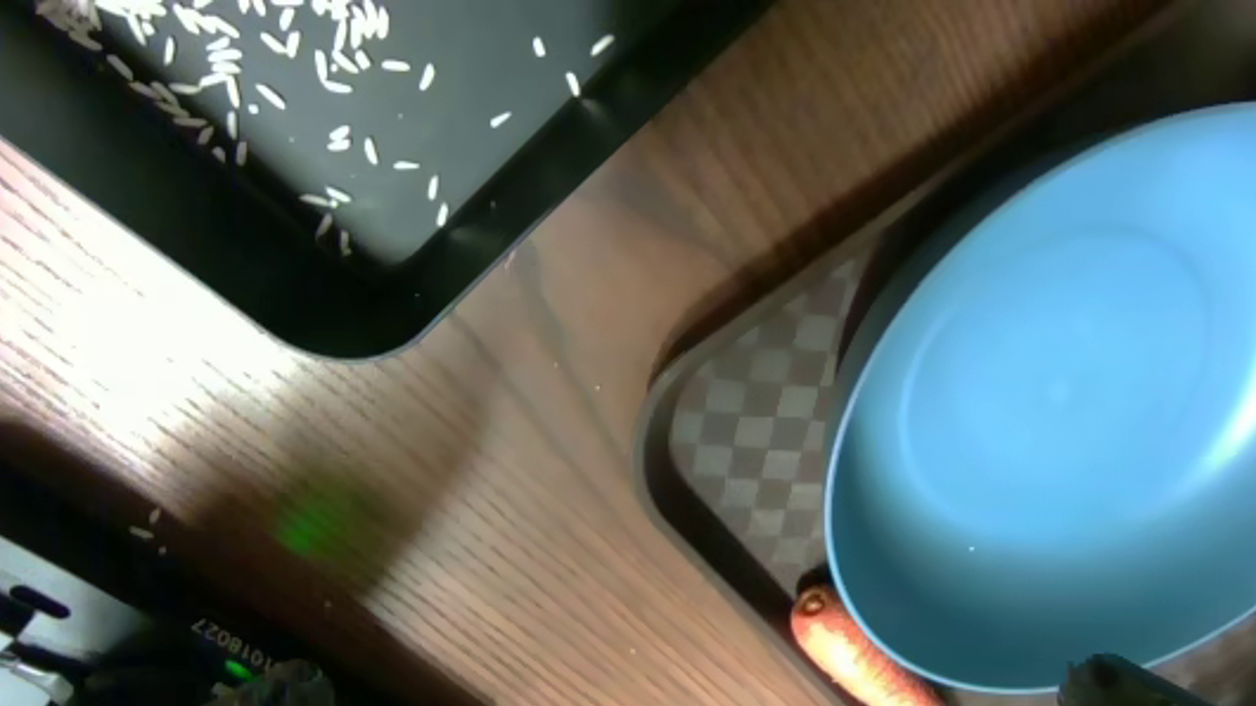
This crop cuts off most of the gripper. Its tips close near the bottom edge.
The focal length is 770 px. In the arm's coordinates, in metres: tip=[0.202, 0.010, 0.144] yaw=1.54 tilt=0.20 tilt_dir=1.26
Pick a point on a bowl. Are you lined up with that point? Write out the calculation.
Bowl: at (1138, 382)
Going straight down, the gripper lands at: (591, 291)
Offset right in the image: about 0.190 m
Offset up in the image: about -0.040 m
Image right, in the arm's axes = (cos(yaw), sin(yaw)) = (cos(1.54), sin(1.54)) = (0.031, 1.000)
Image up, in the arm's axes = (-sin(yaw), cos(yaw)) = (-1.000, 0.031)
Move = offset right * image right + offset up * image up = 0.190 * (0.031, 1.000) + (-0.040) * (-1.000, 0.031) = (0.046, 0.189) m
New position = tip + move = (0.202, 0.010) + (0.046, 0.189) = (0.248, 0.199) m
Distance to move = sqrt(0.046^2 + 0.189^2) = 0.195 m
Lined up (within 0.02 m)? 0.195 >= 0.02, so no
